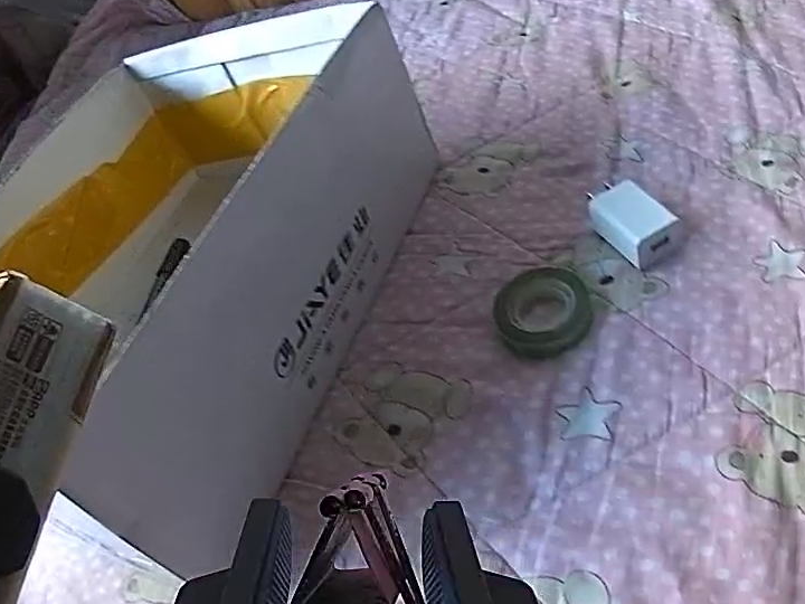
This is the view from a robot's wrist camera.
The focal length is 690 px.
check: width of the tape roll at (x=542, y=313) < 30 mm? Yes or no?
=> No
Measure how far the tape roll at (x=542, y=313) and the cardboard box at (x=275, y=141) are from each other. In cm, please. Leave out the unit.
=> 15.0
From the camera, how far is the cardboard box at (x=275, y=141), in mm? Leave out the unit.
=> 286
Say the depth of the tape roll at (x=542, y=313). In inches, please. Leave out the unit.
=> 12.8
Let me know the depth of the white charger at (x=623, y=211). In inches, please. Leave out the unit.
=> 12.6
